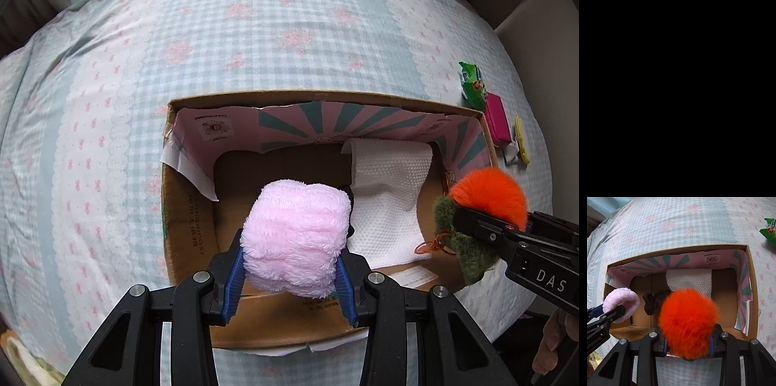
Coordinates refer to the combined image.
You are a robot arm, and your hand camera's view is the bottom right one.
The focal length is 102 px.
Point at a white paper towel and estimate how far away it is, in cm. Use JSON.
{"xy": [689, 280], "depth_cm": 20.4}
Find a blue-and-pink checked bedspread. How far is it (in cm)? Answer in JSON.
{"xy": [687, 225], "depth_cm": 25.8}
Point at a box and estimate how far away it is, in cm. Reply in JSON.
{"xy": [752, 282], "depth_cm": 12.1}
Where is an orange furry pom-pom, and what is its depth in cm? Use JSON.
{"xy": [688, 324], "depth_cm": 7.6}
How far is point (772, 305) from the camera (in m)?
0.182
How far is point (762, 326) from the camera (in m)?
0.182
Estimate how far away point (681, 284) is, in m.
0.211
